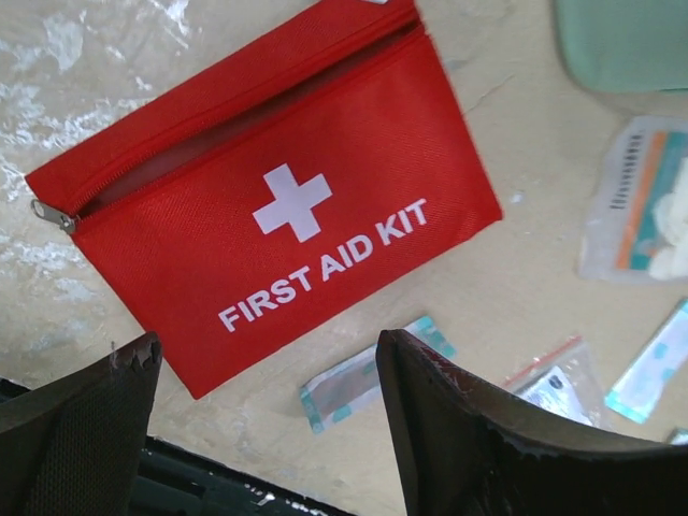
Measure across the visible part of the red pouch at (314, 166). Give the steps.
Actual size ≈ 18.1 cm
Opposite edges: (113, 287), (449, 86)
Size in pixels = √((449 - 113)² + (287 - 86)²) = 392 px
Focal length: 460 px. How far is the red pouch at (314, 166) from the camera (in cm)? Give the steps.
Distance from the camera = focal length × actual size / size in pixels = 460 × 18.1 / 392 = 21.2 cm
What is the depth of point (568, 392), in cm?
30.1
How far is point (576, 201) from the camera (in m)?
0.26
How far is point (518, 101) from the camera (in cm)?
23.4
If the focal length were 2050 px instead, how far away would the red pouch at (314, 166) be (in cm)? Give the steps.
Distance from the camera = focal length × actual size / size in pixels = 2050 × 18.1 / 392 = 94.7 cm
